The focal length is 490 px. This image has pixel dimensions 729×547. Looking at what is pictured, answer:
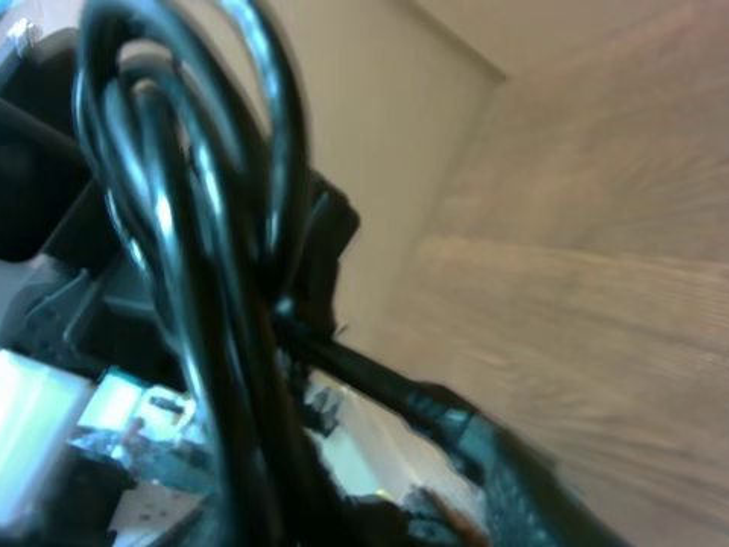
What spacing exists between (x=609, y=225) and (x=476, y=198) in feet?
1.12

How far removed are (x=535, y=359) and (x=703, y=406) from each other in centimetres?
20.5

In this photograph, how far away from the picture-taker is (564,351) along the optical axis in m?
0.53

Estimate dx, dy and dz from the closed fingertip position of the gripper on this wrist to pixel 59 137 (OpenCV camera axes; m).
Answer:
(-0.099, -0.075, 0.060)

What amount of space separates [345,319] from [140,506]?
2.149ft

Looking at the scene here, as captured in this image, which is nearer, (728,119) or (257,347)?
(257,347)

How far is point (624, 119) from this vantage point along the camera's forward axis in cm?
61.0

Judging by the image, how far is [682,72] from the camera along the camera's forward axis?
0.55 m

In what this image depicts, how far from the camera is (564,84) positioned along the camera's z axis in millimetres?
777

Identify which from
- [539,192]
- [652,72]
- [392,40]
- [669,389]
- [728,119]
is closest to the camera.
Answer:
[669,389]

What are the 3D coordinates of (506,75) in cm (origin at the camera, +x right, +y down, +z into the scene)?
(29.5, -41.1, 99.6)

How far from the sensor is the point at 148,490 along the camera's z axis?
17.07 inches

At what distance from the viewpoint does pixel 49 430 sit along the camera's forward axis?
1.068ft

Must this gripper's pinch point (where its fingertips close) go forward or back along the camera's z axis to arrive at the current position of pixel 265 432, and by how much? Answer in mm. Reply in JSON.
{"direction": "back", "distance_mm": 17}

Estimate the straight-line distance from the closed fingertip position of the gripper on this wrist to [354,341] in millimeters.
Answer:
978

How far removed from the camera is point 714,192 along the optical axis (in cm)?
44.6

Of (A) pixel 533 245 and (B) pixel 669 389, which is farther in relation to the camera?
(A) pixel 533 245

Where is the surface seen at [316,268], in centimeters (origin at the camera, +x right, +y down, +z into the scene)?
(-1.6, -0.2, 17.5)

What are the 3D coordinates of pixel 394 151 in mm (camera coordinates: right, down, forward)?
(65, -260, 1046)

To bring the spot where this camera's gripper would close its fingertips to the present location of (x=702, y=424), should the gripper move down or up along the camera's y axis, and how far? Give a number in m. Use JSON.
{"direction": "down", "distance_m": 0.086}

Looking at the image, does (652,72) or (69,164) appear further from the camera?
(652,72)

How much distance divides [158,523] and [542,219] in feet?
1.85

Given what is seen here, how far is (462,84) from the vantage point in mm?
1072

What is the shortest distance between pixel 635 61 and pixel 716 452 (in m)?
0.53

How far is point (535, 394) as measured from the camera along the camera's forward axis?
21.27 inches

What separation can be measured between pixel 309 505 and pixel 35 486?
1.226 feet

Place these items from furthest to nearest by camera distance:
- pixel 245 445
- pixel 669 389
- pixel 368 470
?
1. pixel 368 470
2. pixel 669 389
3. pixel 245 445
